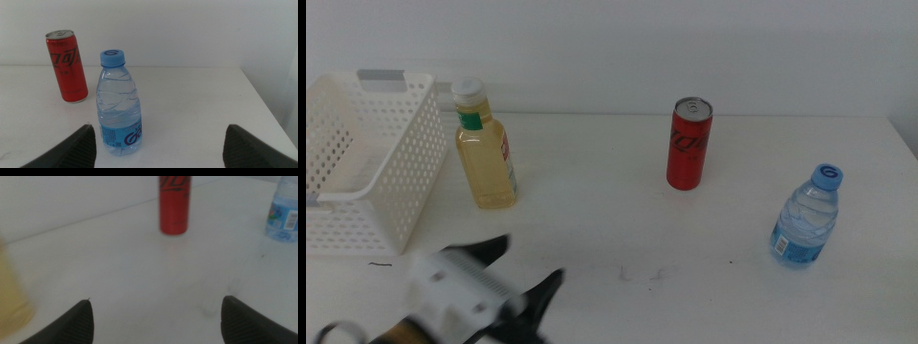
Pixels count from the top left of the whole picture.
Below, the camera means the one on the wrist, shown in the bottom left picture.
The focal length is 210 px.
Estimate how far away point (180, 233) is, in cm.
40.4
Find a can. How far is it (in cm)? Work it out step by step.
Position in the image: (174, 204)
Edges: (159, 205), (188, 205)
Apparent size = 188 − 159 = 29 px
Physical size ≈ 5.2 cm
Depth = focal length × physical size / apparent size = 210 × 5.2 / 29 = 37.7 cm
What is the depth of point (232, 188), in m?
0.61
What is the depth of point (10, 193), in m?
0.40
